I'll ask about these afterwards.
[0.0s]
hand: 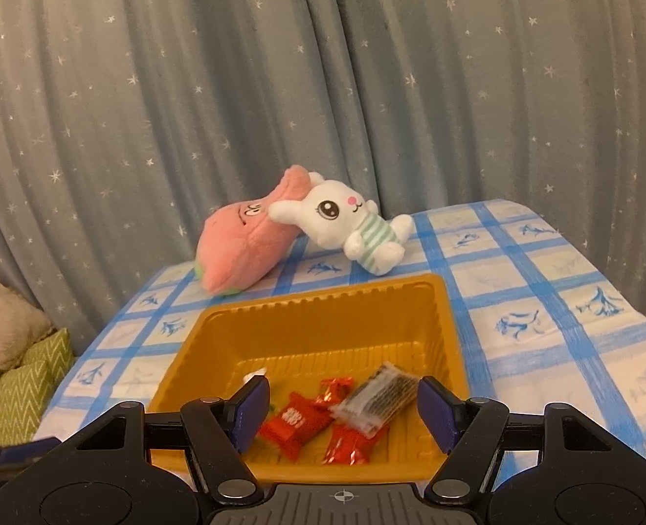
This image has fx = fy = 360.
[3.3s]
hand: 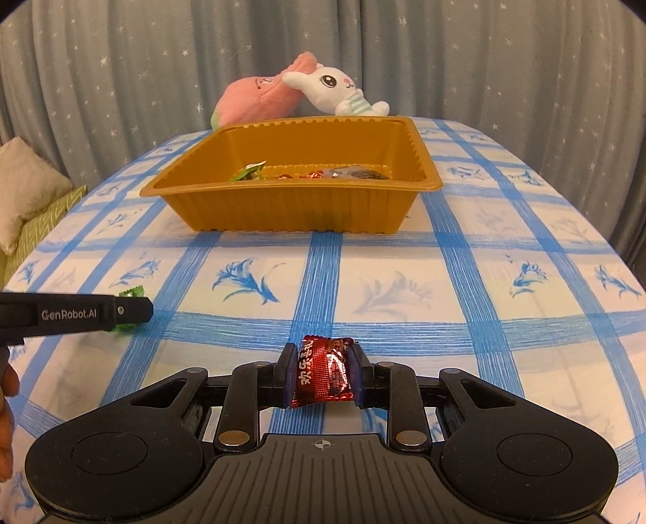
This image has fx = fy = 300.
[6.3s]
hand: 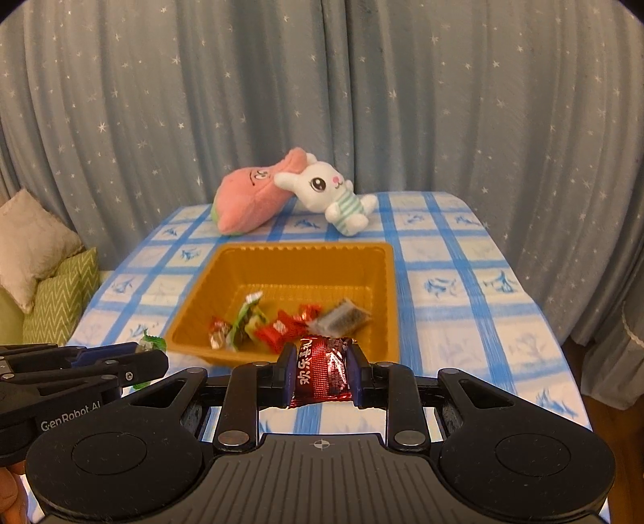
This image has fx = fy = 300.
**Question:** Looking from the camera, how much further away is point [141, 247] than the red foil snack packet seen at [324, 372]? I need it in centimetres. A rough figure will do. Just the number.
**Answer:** 52

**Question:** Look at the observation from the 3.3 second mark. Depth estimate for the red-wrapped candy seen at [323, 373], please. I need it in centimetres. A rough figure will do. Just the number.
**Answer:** 13

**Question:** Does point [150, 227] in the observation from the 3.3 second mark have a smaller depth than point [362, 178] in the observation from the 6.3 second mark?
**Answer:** Yes.

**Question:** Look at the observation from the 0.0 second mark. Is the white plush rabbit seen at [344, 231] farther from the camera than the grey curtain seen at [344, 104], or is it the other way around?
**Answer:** grey curtain

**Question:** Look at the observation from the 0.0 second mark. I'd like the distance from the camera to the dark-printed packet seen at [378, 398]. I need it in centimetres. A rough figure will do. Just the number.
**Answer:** 28

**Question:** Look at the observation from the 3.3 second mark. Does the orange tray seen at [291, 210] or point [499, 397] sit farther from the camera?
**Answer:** orange tray seen at [291, 210]

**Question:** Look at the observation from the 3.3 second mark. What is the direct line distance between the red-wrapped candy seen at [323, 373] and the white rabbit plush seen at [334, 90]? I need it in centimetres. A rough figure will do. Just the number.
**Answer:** 48

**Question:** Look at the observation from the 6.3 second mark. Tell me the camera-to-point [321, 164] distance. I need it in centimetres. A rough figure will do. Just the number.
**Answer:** 55

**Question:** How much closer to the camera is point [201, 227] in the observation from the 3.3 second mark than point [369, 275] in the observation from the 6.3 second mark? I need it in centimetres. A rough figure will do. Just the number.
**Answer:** 15

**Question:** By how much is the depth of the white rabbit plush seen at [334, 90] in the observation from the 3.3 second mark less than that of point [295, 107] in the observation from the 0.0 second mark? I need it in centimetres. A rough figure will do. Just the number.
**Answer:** 18

